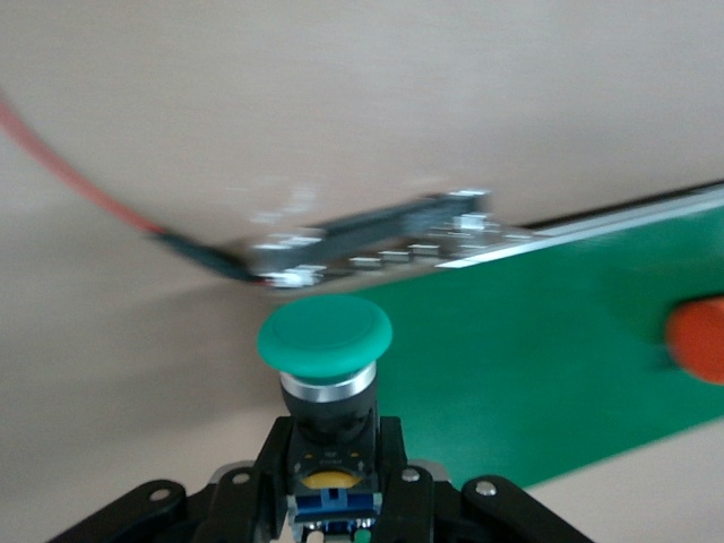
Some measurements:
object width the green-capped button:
36 mm
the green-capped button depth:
117 mm
